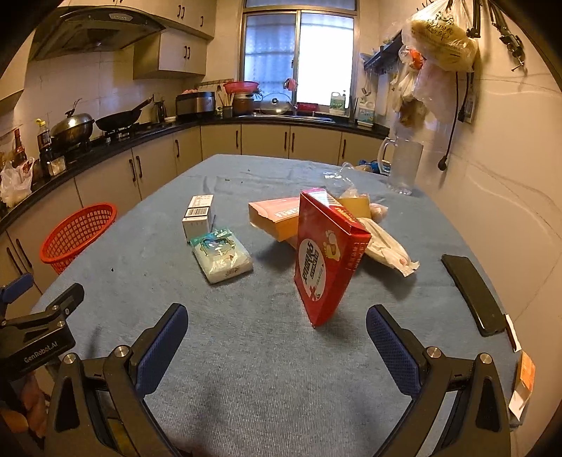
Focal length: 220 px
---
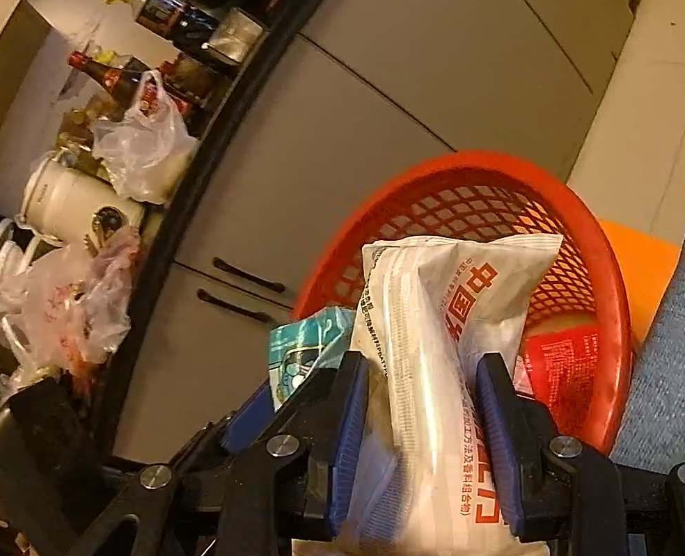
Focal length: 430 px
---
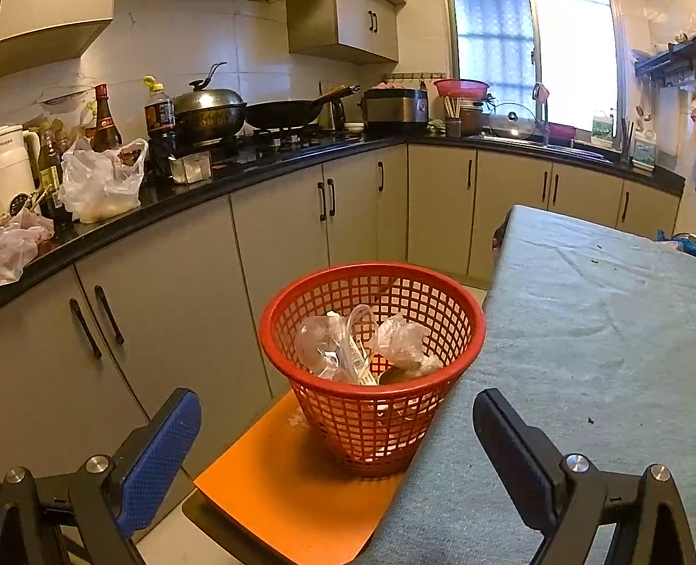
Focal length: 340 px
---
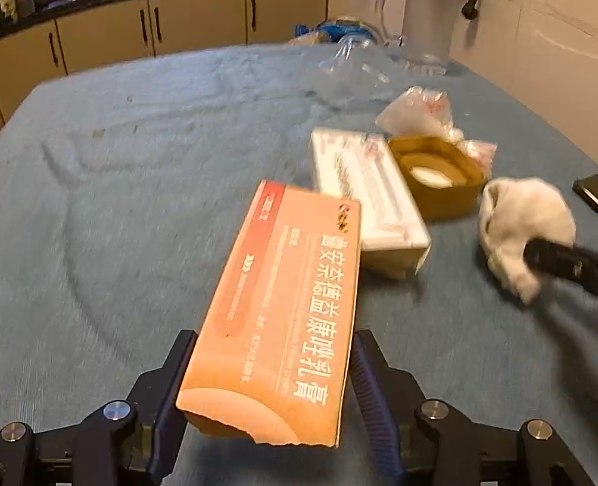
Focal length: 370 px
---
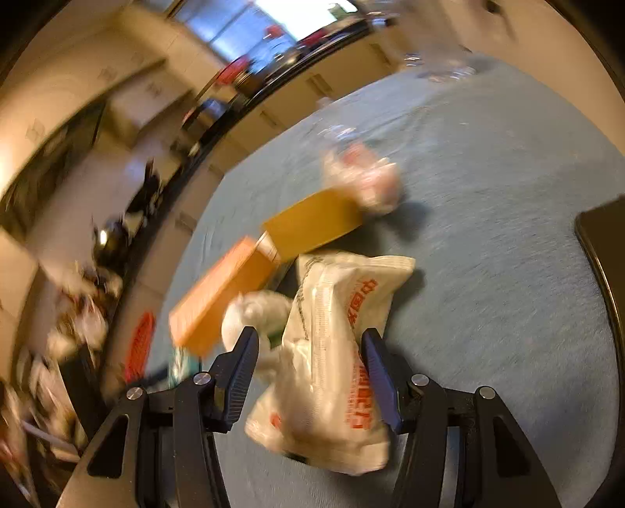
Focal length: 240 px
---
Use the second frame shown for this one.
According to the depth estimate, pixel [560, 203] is 5 inches from the camera.
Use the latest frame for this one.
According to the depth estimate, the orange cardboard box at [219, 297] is 7 inches from the camera.
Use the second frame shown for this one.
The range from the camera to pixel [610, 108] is 35 inches.
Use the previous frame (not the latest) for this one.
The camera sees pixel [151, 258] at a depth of 8 inches.
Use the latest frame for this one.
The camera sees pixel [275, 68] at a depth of 52 inches.
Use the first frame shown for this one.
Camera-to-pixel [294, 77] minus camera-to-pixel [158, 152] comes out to 20 inches.
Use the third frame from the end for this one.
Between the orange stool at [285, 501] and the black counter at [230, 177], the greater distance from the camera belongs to the black counter.
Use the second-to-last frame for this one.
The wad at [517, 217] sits 7 inches from the camera.
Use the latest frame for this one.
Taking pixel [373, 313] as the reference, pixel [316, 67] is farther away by 32 inches.
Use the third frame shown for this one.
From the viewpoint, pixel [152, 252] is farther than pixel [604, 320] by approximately 12 inches.
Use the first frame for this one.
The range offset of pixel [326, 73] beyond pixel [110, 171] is 30 inches.
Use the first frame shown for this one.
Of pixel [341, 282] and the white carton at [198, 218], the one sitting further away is the white carton at [198, 218].
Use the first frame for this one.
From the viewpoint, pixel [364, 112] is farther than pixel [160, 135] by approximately 17 inches.
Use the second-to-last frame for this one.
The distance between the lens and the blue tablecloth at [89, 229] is 8 inches.
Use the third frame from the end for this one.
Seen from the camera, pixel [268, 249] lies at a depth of 35 inches.
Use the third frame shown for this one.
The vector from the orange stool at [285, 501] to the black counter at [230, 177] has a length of 26 inches.
